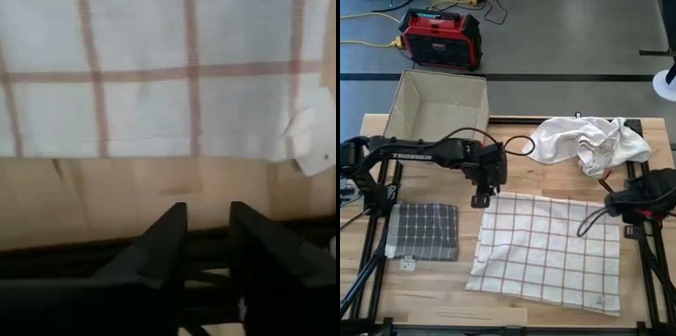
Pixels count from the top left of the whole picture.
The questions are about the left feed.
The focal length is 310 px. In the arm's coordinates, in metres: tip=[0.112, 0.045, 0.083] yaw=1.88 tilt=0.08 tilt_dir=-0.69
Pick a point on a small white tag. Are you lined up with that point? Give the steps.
Small white tag: at (322, 144)
Where the gripper would land: (208, 134)
Gap right in the picture ≈ 0.073 m
Gap up in the picture ≈ -0.005 m
Picture right, in the arm's axes = (cos(yaw), sin(yaw)) = (cos(1.88), sin(1.88)) = (-0.304, 0.953)
Picture up, in the arm's axes = (-sin(yaw), cos(yaw)) = (-0.953, -0.304)
Move = gap right × picture right + gap up × picture up = 0.073 × (-0.304, 0.953) + (-0.005) × (-0.953, -0.304) = (-0.017, 0.071) m
Goal = tip + move = (0.112, 0.045) + (-0.017, 0.071) = (0.095, 0.116) m
Distance to move = √((-0.017)² + 0.071²) = 0.073 m
Lined up (within 0.02 m)? 0.073 ≥ 0.02, so no
